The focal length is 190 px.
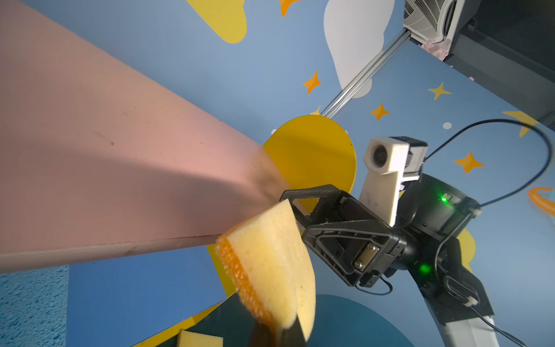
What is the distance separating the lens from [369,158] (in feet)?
0.674

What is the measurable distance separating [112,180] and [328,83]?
0.746m

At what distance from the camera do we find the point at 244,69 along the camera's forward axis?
482 millimetres

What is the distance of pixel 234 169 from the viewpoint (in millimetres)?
234

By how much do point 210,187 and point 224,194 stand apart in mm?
15

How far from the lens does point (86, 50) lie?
16.1cm

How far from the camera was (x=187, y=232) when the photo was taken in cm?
12.1

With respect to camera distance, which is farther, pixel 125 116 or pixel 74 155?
pixel 125 116

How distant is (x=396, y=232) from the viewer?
178 mm

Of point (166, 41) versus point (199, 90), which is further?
point (199, 90)

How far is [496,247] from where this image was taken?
52.8cm

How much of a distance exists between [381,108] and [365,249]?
2.331 ft

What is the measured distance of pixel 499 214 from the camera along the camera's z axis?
1.750ft

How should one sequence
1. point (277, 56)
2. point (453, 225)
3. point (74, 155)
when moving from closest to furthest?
point (74, 155)
point (453, 225)
point (277, 56)

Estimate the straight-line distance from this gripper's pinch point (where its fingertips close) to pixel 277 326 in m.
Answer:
0.027

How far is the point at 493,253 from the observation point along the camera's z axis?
52.9cm

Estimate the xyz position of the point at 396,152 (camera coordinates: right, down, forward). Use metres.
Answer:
(0.114, -0.033, 0.179)

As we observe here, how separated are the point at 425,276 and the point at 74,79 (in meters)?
0.393

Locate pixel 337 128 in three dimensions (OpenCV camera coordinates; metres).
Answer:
(0.115, -0.104, 0.347)

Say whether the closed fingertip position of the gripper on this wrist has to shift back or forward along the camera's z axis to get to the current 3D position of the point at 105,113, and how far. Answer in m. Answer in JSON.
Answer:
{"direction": "forward", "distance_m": 0.038}

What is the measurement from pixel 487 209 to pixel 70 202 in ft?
2.726

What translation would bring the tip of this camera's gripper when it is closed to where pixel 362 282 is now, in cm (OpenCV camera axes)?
(8.7, 3.0, 9.2)

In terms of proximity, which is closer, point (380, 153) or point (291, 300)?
point (291, 300)

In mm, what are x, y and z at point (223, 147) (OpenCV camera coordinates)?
(-64, -52, 249)

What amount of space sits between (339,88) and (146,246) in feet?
2.728

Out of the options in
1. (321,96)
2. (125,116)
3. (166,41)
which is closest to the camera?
(125,116)

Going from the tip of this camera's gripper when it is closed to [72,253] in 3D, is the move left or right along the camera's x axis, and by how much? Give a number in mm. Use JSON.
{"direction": "left", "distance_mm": 77}
